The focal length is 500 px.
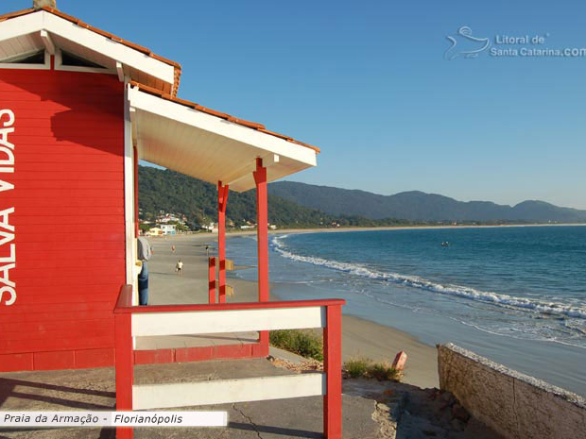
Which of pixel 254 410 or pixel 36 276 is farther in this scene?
pixel 36 276

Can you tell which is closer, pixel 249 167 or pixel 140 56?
pixel 140 56

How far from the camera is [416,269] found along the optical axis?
34.9 metres

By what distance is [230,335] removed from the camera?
272 inches

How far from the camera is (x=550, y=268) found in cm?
3552

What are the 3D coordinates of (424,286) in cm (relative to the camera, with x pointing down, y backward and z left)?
(326, -2412, -639)

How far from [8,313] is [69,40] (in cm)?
319

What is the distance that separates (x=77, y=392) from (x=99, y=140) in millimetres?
2852

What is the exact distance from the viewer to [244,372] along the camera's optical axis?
5827 millimetres

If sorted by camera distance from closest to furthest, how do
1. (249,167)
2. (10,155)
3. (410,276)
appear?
(10,155) < (249,167) < (410,276)

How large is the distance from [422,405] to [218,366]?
2.41 m

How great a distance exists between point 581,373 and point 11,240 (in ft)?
32.9

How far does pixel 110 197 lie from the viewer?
5932 mm

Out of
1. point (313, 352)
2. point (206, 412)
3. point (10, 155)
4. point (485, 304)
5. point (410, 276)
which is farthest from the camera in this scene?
point (410, 276)

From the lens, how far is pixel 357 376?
23.1ft

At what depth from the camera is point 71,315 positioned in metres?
5.78

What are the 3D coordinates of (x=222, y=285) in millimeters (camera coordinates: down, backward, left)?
(1108, -8294, 1179)

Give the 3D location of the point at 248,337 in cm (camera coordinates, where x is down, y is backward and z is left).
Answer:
(162, -680, 62)

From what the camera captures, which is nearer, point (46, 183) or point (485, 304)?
point (46, 183)

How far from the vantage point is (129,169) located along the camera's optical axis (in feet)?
19.3

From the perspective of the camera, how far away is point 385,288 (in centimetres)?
2334

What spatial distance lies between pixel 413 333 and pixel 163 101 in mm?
10195

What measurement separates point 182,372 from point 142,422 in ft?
6.45
